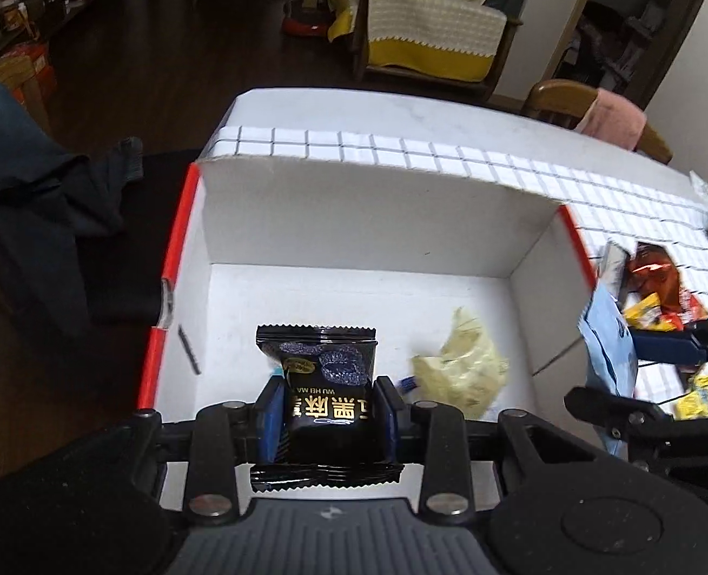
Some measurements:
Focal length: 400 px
Question: Tell me the distance between the spot at x=475, y=187 and the spot at x=163, y=129. Report lengths in inches. A rough figure will do.
Answer: roughly 63 inches

Question: Tell which is farther away: the spot at x=626, y=185 or the spot at x=163, y=129.
Answer: the spot at x=163, y=129

Question: the spot at x=263, y=145 further than 20 inches from cam
Yes or no?
Answer: no

Question: Roughly how far is the spot at x=263, y=145 from the spot at x=603, y=328 in the actual scene in inches? A rough figure will do.
Answer: roughly 15 inches

Question: Camera-to-spot at x=264, y=141 range in inches? A rough figure will do.
Answer: roughly 16 inches

Question: Where along the depth axis is the spot at x=244, y=27, counting from the camera in inches? A rough figure will do.
Answer: roughly 85 inches

Question: Is the spot at x=603, y=328 more in the foreground than the spot at x=475, y=187? Yes or no?
Answer: yes

